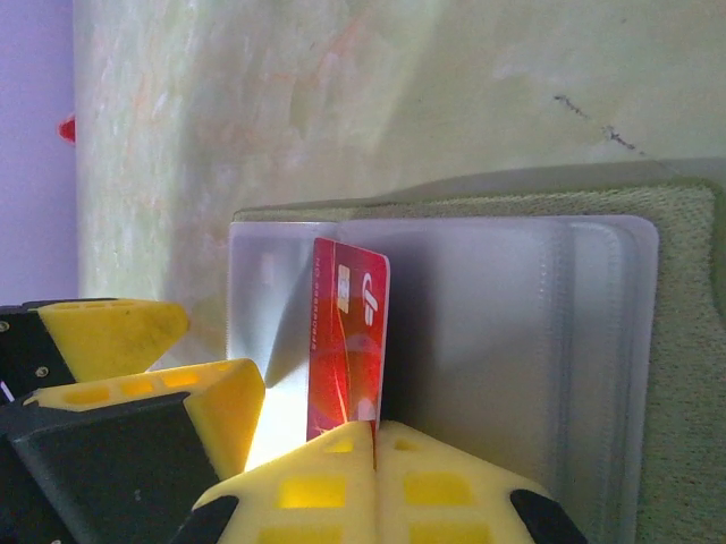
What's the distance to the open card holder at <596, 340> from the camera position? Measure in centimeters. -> 7.7cm
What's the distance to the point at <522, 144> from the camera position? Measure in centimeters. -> 8.8cm
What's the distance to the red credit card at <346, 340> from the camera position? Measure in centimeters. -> 10.7cm
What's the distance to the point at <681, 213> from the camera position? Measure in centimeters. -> 6.8cm
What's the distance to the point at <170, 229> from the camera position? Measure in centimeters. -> 24.7cm
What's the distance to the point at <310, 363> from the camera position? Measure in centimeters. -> 13.2cm
